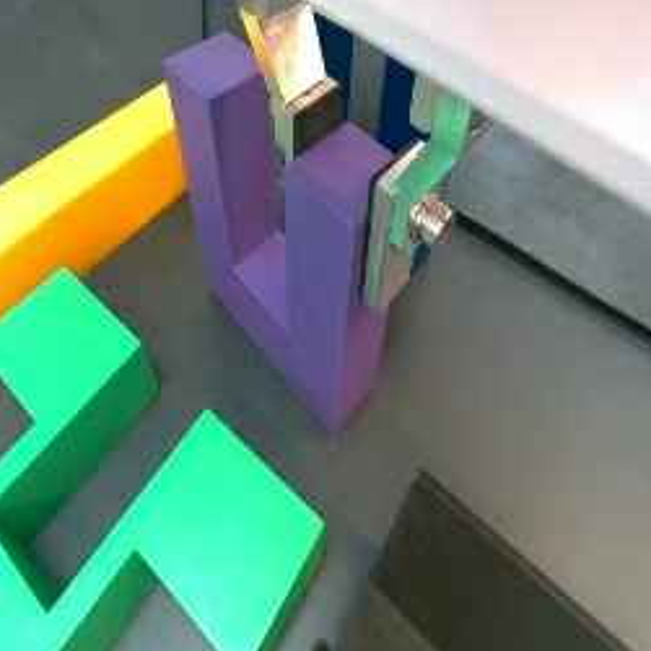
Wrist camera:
Which of these is closer to the viewer: the spot at pixel [372, 517] or the spot at pixel [564, 392]? In this photo, of the spot at pixel [372, 517] and the spot at pixel [564, 392], the one closer to the camera is the spot at pixel [372, 517].
How far is the spot at pixel [564, 392] to the spot at pixel [623, 379]? Measured point to point, the spot at pixel [564, 392] and the spot at pixel [623, 379] are 36 mm apart.
What is the distance between the camera and the spot at pixel [623, 379]? In this image, the depth of the spot at pixel [623, 379] is roughly 218 mm.
Work out whether the spot at pixel [84, 309] or the spot at pixel [579, 286] is the more distant one. Comparing the spot at pixel [579, 286] and the spot at pixel [84, 309], the more distant object is the spot at pixel [579, 286].
Range to the spot at pixel [509, 398]? The spot at pixel [509, 398] appears at a camera distance of 209 mm.
